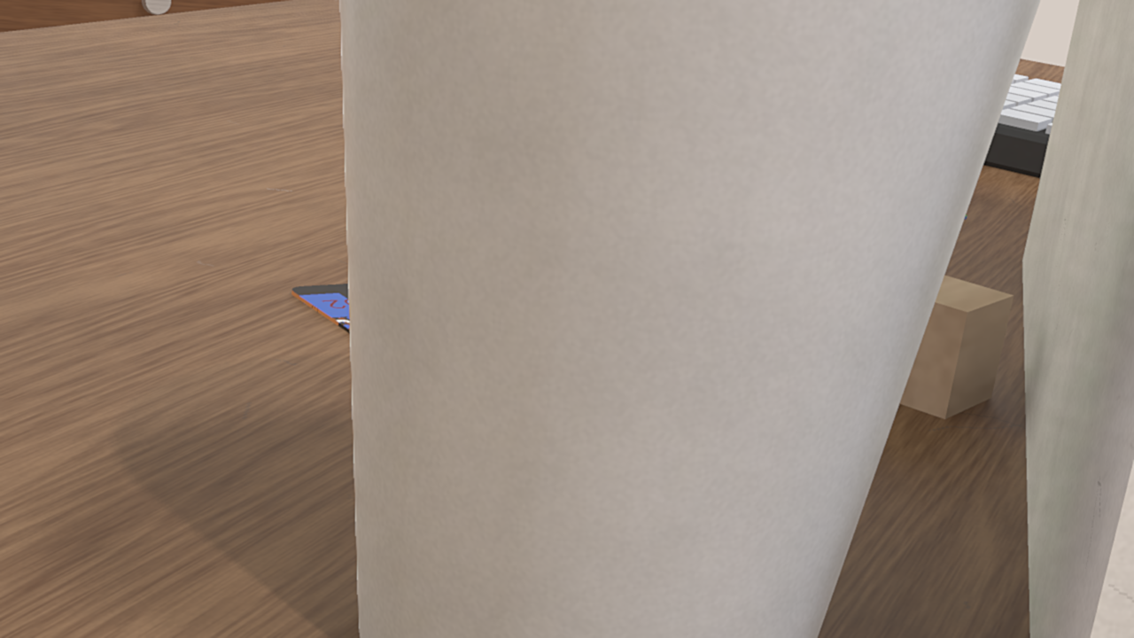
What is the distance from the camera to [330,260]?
15.37 inches

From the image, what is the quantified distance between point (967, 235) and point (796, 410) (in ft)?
1.06

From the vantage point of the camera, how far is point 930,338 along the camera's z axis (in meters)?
0.34

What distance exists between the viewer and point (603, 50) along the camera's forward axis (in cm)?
17.3

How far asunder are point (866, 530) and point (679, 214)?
120mm

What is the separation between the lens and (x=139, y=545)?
24.4cm

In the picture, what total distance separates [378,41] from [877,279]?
0.192 feet

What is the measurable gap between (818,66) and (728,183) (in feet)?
0.05

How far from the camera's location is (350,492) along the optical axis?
27.1cm

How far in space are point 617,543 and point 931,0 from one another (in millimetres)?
66

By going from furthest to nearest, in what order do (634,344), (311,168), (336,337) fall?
(311,168) > (336,337) > (634,344)

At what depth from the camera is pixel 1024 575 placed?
0.28 meters

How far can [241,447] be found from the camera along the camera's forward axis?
0.926 ft

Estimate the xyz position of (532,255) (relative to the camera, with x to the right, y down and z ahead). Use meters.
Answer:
(-0.004, -0.006, 0.184)

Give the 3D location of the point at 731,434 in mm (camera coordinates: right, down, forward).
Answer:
(17, 12, 191)

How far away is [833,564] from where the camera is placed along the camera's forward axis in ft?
0.70

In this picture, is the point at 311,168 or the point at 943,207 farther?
the point at 311,168

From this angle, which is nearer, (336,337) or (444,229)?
(444,229)

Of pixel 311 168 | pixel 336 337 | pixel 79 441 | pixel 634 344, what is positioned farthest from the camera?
pixel 311 168

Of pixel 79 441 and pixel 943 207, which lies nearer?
pixel 943 207

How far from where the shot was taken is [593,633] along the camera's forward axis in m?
0.20

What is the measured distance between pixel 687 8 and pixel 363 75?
0.04m

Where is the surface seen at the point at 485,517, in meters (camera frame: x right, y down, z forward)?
(-0.009, 0.022, 0.198)
